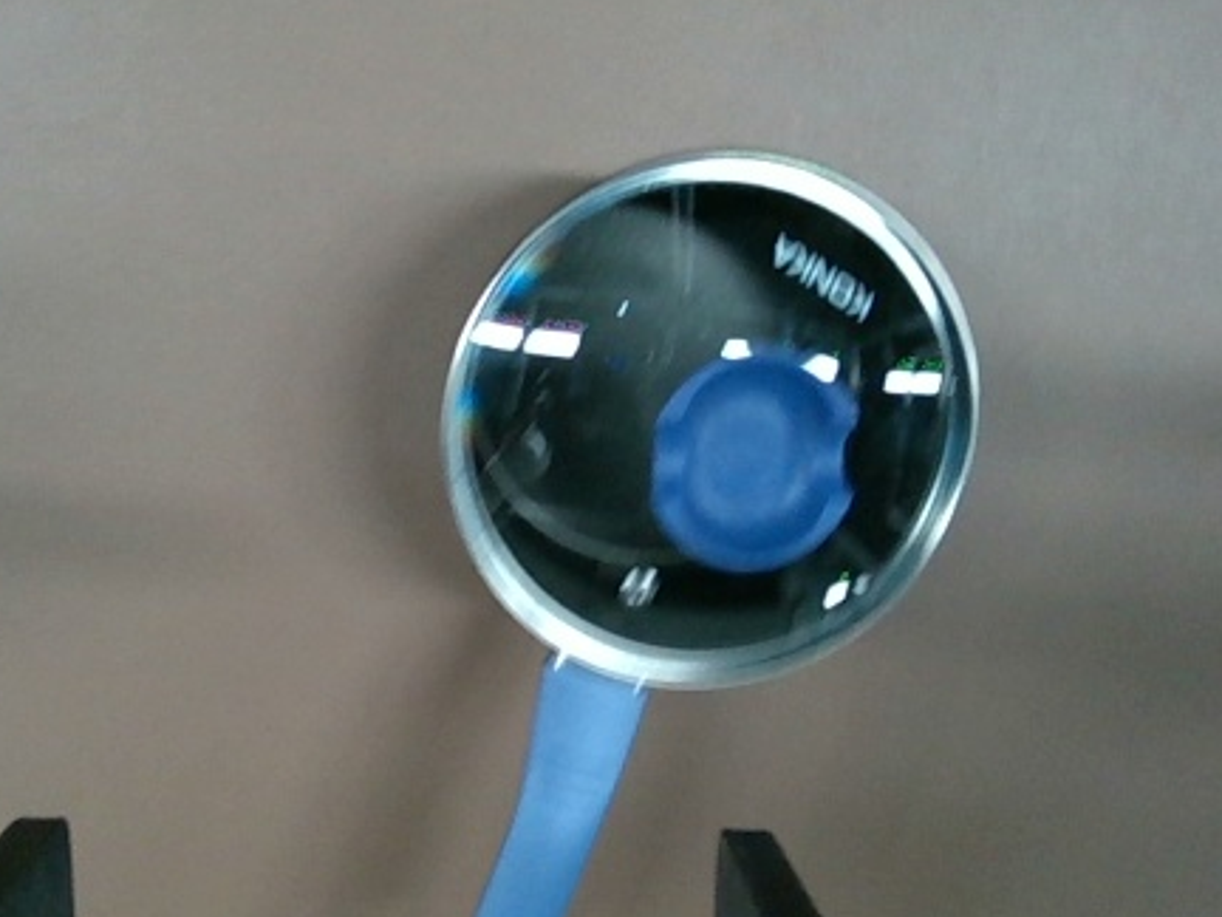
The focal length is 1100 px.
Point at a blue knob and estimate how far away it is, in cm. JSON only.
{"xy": [748, 457], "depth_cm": 30.3}
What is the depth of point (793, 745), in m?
0.469
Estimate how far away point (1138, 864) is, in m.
0.487
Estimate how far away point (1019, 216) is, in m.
0.419
